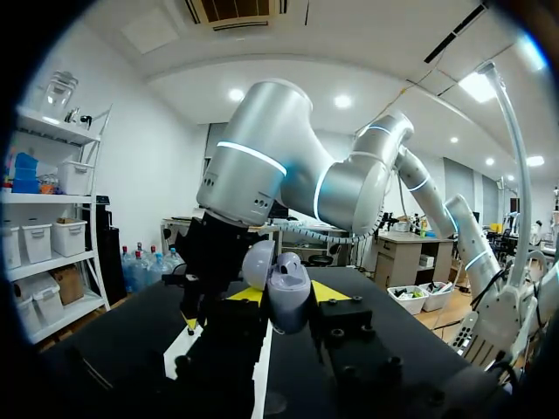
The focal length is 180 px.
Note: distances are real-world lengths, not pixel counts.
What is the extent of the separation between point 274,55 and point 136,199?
226.3cm

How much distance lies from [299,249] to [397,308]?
226.9 centimetres

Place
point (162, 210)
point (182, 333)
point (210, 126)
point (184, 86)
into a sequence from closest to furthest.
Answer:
point (182, 333)
point (184, 86)
point (162, 210)
point (210, 126)

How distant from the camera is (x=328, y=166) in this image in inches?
9.22

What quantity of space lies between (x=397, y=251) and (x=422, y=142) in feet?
8.509

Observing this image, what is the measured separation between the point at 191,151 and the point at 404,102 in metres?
3.530

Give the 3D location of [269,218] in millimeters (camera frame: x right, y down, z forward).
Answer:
(-280, 81, 2770)

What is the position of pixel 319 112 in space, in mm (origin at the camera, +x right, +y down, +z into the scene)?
(471, -1527, 2452)

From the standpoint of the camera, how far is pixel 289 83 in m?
0.193

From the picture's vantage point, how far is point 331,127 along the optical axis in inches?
114.34

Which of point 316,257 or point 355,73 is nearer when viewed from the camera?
point 355,73

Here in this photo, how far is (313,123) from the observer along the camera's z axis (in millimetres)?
2855

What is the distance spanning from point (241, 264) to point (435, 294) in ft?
5.898

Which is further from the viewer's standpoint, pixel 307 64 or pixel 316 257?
pixel 316 257

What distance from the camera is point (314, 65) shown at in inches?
56.40

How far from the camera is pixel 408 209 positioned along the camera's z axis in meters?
2.927

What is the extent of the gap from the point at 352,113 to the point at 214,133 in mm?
2424

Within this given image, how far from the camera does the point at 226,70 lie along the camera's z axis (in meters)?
1.493

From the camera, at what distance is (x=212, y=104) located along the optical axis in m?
2.228

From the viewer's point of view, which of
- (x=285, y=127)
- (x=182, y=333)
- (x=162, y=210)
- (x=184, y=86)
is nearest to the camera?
(x=285, y=127)

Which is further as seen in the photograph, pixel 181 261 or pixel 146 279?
pixel 181 261

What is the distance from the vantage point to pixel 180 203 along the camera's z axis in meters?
2.747

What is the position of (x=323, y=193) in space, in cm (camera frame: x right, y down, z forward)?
(4.5, -2.5, 22.8)
